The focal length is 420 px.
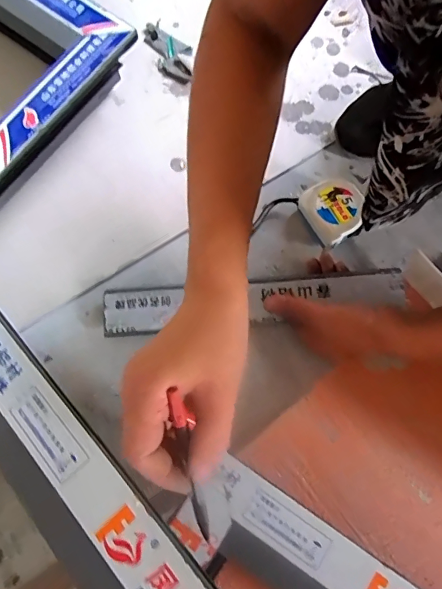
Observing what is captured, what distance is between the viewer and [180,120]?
527 millimetres

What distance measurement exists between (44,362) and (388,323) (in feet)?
1.15

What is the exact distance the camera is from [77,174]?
50.5 cm

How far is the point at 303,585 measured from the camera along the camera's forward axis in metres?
0.35

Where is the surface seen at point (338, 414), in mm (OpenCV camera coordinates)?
(121, 123, 437)

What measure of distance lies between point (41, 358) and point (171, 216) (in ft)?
0.70

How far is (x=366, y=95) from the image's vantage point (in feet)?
1.67

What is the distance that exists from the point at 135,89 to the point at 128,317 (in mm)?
297

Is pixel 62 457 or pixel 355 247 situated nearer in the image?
pixel 62 457

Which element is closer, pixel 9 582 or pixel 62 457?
pixel 62 457

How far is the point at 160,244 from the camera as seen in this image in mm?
489

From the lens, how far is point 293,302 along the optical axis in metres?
0.42

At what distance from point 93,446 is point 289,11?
1.072 ft

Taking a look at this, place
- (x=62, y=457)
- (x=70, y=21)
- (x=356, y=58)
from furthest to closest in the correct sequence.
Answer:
(x=356, y=58)
(x=70, y=21)
(x=62, y=457)

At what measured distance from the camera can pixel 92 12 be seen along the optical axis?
461mm

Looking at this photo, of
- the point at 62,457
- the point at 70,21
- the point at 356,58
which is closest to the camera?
the point at 62,457

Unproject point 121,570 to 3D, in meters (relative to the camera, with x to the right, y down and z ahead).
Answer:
(-0.063, 0.175, 0.270)

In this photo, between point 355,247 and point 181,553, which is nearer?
point 181,553

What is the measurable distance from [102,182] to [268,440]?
0.35 m

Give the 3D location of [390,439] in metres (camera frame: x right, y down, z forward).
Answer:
(0.173, 0.148, 0.433)

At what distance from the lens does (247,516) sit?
0.34m

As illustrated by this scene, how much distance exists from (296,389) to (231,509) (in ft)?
0.46

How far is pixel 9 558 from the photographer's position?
411 millimetres
